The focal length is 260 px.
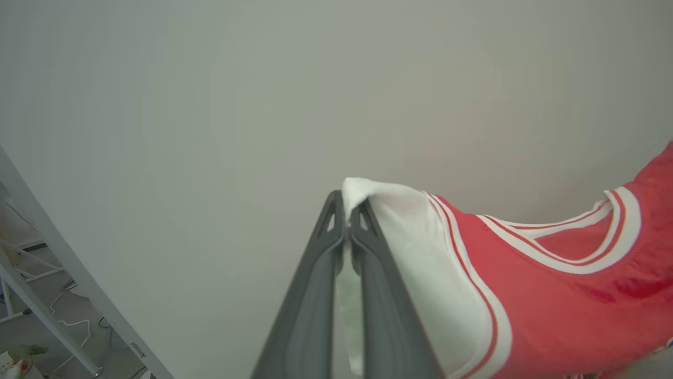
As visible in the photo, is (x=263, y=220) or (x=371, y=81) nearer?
(x=371, y=81)

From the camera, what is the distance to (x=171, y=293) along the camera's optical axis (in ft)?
1.27

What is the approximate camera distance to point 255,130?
326 mm

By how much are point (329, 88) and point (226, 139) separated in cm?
14.6

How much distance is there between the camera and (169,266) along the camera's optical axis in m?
0.37

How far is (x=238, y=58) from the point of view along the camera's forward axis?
11.85 inches

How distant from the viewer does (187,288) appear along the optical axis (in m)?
0.38

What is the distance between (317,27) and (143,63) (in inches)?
8.18

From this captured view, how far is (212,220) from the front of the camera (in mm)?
353

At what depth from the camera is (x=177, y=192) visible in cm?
33.7

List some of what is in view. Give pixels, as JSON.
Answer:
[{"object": "garment", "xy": [547, 310]}]

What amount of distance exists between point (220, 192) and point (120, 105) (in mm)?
154

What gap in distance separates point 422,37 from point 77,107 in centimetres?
42.6

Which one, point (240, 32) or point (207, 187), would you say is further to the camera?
point (207, 187)

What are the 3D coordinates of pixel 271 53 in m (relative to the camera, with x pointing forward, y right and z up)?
(0.302, -0.077, 0.152)

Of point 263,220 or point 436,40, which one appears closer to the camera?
point 436,40

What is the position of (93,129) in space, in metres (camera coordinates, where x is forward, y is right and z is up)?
(0.299, -0.295, 0.063)

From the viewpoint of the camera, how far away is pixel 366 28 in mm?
302
